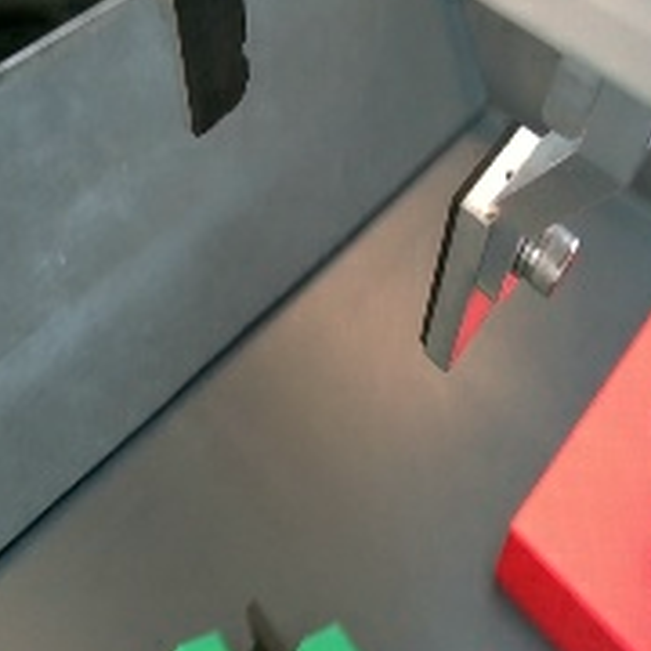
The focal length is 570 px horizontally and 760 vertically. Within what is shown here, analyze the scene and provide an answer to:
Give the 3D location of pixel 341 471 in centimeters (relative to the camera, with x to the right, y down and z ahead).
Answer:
(1.0, 7.4, 38.1)

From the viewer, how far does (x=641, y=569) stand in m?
0.291

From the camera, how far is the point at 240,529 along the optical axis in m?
0.363

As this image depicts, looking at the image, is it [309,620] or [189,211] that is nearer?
[309,620]

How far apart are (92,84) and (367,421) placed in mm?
269

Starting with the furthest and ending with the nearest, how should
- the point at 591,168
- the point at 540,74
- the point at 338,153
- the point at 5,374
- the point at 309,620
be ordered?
the point at 540,74 > the point at 338,153 > the point at 5,374 > the point at 309,620 > the point at 591,168

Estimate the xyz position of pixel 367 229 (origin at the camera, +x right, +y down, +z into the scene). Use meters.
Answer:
(0.035, -0.062, 0.493)

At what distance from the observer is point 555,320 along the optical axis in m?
0.437

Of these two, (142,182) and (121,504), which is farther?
(142,182)

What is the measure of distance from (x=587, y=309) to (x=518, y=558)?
19.1 centimetres

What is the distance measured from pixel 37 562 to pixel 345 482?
20.5 centimetres

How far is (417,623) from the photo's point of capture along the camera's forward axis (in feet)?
1.090

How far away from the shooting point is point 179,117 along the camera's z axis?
0.424 m

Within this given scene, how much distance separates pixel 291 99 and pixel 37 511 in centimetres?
30.4

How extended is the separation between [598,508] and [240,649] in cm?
20.7

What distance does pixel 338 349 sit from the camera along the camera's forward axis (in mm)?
431

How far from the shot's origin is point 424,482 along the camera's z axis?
1.233ft

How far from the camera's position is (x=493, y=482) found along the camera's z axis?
374 mm

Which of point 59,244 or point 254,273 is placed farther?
point 254,273

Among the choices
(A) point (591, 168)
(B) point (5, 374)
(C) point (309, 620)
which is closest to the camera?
(A) point (591, 168)

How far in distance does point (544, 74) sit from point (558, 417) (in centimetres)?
25.6

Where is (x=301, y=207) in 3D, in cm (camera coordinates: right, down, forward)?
(-2.0, -7.3, 46.4)

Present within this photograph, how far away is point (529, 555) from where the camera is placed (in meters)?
0.303
